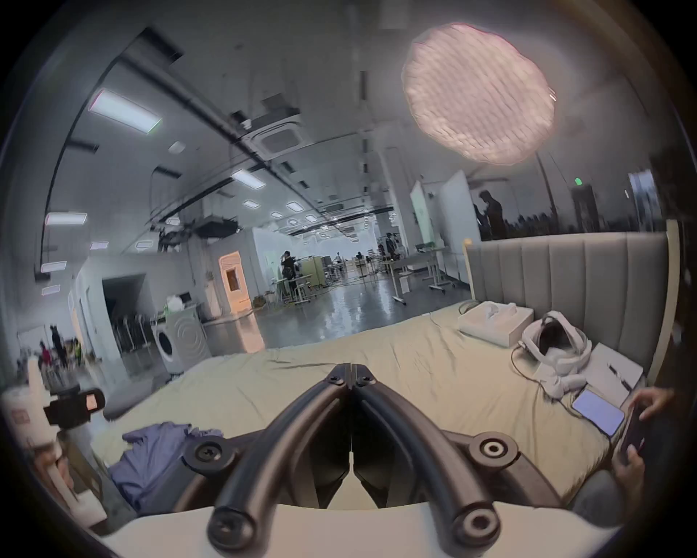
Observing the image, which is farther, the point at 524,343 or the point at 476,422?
the point at 524,343

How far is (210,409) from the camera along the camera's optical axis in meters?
0.632

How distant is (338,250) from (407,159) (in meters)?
3.607

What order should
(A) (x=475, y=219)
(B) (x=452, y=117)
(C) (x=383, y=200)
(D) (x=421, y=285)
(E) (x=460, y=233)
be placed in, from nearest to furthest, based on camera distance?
(B) (x=452, y=117), (A) (x=475, y=219), (E) (x=460, y=233), (D) (x=421, y=285), (C) (x=383, y=200)

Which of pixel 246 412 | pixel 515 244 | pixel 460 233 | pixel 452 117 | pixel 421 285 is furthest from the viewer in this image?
pixel 421 285

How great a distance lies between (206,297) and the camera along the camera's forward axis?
638.8 cm

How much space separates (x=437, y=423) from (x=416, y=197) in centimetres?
445.3

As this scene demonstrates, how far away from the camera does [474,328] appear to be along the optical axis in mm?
731

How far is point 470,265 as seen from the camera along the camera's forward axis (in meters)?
1.110

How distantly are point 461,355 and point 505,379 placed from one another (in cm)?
22.0

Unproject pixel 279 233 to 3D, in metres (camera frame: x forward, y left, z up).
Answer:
(6.943, 2.446, 1.637)

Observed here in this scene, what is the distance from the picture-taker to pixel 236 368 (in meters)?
1.064

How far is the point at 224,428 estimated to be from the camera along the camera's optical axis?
506mm

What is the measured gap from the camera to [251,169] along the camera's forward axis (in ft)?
14.143

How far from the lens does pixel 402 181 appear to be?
5.158 metres

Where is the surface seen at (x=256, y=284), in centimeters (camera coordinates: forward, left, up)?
(654.2, 310.4, -19.0)

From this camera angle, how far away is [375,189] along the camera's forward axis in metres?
6.606

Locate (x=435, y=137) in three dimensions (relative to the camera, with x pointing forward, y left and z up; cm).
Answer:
(102.9, -54.6, 88.8)

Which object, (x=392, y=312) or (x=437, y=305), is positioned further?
(x=392, y=312)

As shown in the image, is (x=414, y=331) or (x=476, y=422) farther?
(x=414, y=331)

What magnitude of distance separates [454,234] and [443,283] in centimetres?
92.9

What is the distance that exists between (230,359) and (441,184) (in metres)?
3.791

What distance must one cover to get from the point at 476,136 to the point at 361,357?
1.335m
